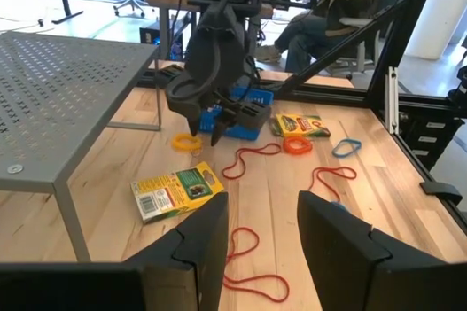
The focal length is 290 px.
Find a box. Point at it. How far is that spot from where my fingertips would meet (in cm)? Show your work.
Where the fingertips would meet: at (266, 204), depth ≈ 11.0 cm
Box: at (172, 194), depth ≈ 39.0 cm
Ahead = object depth - fingertip depth = 39.0 - 11.0 = 28.0 cm
Right of the fingertips ≈ -10.2 cm
Down from the fingertips ≈ 3.6 cm
Straight-line distance = sqrt(ahead^2 + right^2 + down^2) = sqrt(28.0^2 + (-10.2)^2 + 3.6^2) = 30.0 cm
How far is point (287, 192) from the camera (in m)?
0.433
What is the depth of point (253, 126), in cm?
39.5
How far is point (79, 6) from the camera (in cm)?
396.5
